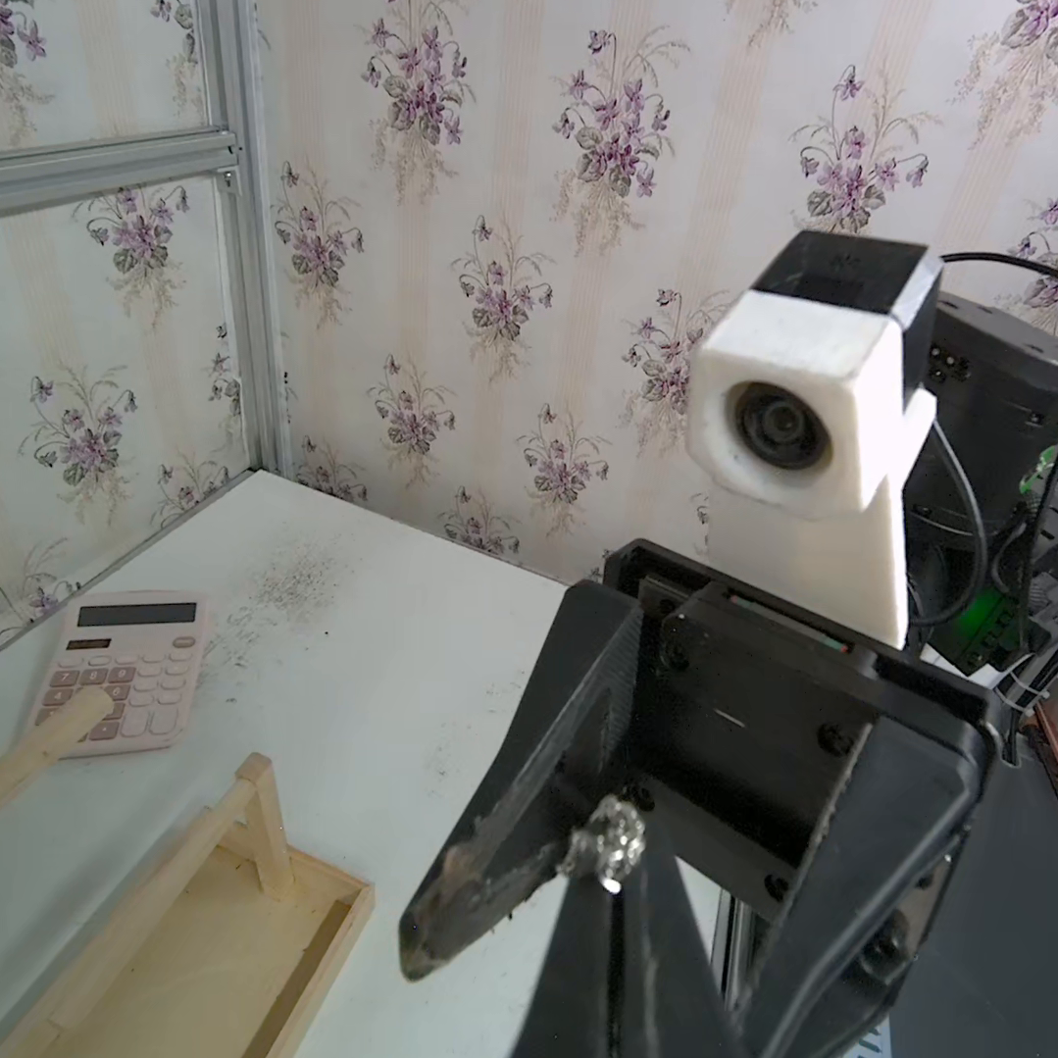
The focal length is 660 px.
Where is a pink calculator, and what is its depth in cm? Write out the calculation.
Position in the image: (132, 642)
Edges: (101, 753), (137, 591)
Size in the image = sqrt((137 - 101)^2 + (753 - 591)^2) = 166 px
True size: about 14.6 cm
Distance from the camera = focal length * true size / size in the image = 660 * 14.6 / 166 = 58.0 cm
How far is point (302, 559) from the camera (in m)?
0.789
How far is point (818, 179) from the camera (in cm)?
62.7
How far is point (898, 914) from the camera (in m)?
0.137
